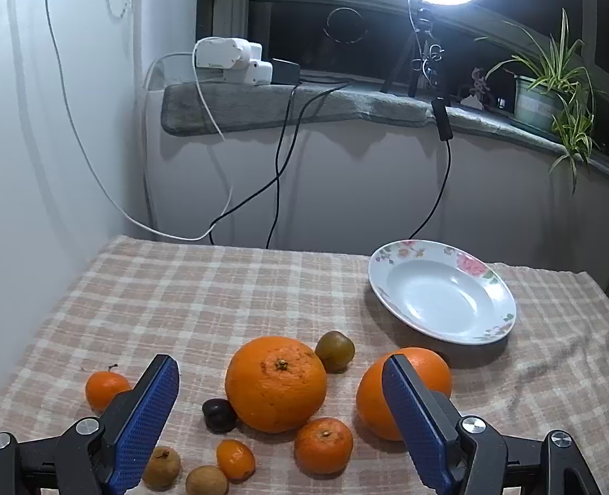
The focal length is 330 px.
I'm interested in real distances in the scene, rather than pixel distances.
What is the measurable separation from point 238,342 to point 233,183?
32.6cm

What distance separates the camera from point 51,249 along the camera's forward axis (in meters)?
0.29

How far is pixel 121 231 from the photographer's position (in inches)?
18.16

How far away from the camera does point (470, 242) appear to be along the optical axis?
60.0 centimetres

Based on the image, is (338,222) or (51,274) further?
(338,222)

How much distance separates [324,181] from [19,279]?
0.46 meters

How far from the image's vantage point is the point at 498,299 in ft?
1.09

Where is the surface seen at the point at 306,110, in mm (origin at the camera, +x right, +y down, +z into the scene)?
(6, -209, 477)

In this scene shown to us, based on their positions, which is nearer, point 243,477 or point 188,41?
point 243,477

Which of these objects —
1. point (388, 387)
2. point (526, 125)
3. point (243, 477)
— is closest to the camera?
point (388, 387)

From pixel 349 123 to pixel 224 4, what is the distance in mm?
857

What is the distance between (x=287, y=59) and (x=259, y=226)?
0.88 m

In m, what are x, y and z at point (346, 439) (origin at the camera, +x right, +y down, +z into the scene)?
(0.029, 0.121, 0.184)

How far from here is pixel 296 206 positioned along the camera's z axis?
1.856 ft

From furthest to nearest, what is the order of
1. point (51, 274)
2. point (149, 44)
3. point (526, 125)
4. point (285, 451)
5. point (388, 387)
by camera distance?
point (526, 125) → point (149, 44) → point (51, 274) → point (285, 451) → point (388, 387)

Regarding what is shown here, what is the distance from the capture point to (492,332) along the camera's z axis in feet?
0.94

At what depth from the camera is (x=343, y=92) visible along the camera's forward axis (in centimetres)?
46.3

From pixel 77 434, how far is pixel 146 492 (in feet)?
0.51

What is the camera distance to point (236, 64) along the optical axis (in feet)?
1.43

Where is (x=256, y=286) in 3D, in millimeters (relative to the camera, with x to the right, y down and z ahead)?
(-52, 42, 354)

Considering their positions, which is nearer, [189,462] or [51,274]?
[189,462]

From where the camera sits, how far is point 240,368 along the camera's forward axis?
20.8 cm

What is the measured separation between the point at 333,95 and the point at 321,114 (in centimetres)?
3.7
